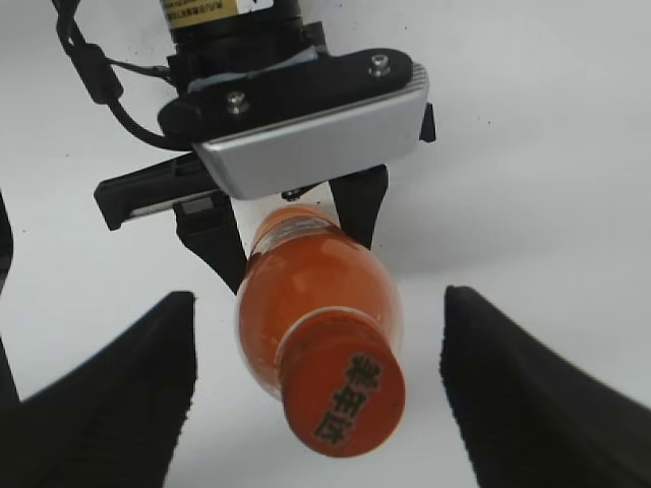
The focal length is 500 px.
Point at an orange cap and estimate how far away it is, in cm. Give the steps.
Location: (342, 380)
Edges: (334, 309), (350, 455)
Size in the image = √((350 - 334)² + (455 - 309)²) = 147 px
Real size ≈ 3.5 cm
Distance from the camera = focal length · real size / size in the image = 500 · 3.5 / 147 = 11.9 cm
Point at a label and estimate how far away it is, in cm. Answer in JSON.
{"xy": [184, 17], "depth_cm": 19.4}
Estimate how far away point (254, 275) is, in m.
0.176
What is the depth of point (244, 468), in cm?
35.4
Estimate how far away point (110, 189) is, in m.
0.222
